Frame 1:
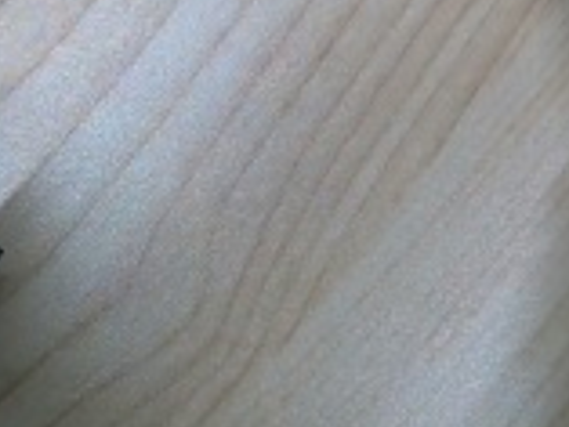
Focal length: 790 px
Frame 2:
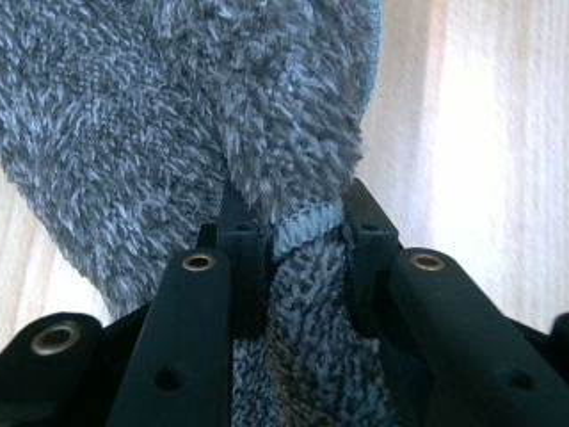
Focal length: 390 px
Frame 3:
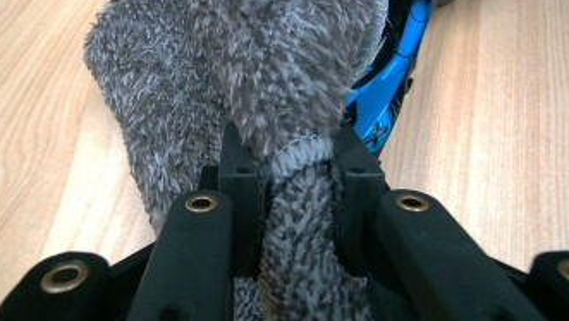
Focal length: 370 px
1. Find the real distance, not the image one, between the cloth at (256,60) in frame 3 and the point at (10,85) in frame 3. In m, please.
0.160 meters.
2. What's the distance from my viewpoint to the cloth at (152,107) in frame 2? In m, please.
0.118 meters.
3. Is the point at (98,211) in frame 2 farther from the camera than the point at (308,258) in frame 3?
Yep.
